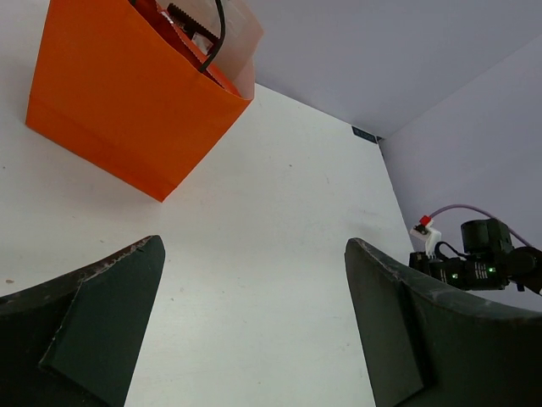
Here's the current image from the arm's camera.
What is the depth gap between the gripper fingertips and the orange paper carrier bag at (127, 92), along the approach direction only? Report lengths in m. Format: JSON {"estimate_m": 0.23}
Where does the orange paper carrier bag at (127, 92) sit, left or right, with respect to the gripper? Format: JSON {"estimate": "left"}
